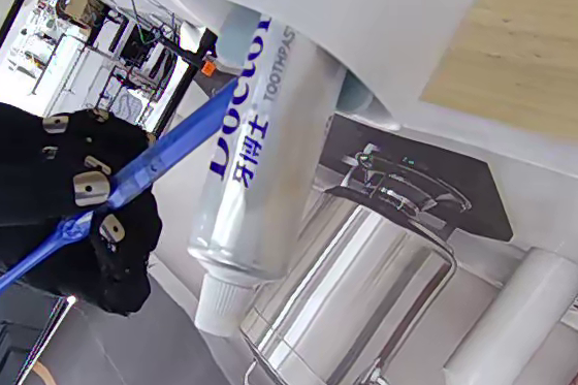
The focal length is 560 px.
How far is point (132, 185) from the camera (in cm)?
27.3
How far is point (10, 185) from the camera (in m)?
0.266
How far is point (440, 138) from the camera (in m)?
0.674
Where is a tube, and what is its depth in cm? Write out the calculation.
Location: (283, 105)
Edge pixels: (215, 333), (301, 35)
Span in the image = √((301 - 215)² + (333 - 35)²) = 310 px
Real span ≈ 9.9 cm
Depth = focal length × real span / span in the image = 560 × 9.9 / 310 = 17.9 cm
